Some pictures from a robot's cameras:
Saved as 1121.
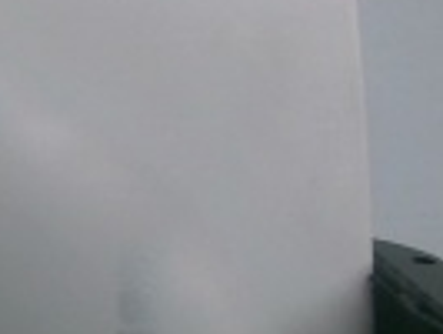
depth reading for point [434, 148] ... 14 cm
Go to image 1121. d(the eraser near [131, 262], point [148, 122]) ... 2 cm
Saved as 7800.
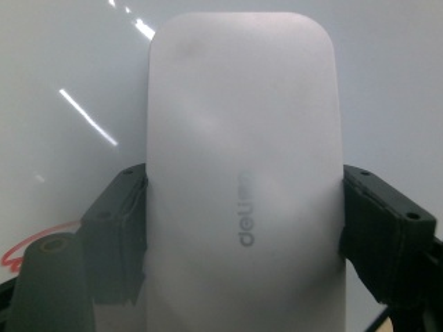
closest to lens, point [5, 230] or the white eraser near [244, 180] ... the white eraser near [244, 180]
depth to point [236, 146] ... 9 cm
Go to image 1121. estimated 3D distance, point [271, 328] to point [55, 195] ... 3 cm
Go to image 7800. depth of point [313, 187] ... 9 cm
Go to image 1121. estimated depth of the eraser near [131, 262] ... 9 cm
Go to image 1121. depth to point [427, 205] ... 14 cm
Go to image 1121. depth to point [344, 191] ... 10 cm
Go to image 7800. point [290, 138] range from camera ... 9 cm
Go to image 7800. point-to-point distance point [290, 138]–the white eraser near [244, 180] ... 2 cm
